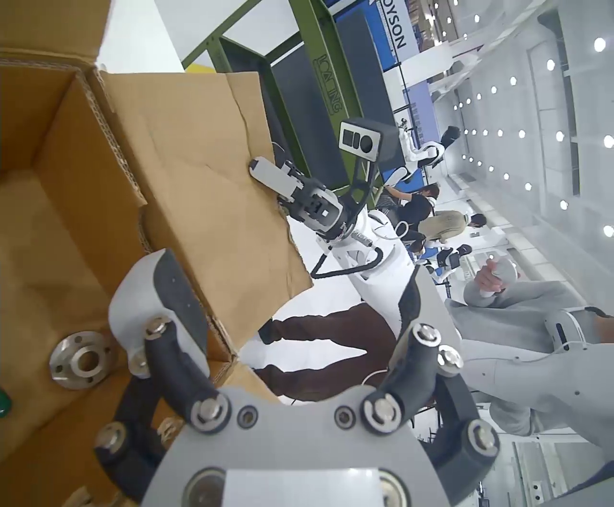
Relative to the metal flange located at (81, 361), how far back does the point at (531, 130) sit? Roughly 12.4 feet
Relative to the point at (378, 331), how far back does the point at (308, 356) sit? Roughly 2.4 feet
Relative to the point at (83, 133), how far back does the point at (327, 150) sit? Roughly 3.1 feet
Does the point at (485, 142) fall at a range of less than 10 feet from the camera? No
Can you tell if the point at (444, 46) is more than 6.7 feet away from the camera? Yes
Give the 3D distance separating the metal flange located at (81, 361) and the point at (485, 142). Roughly 25.2 feet
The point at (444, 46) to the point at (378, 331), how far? Roughly 18.9 feet
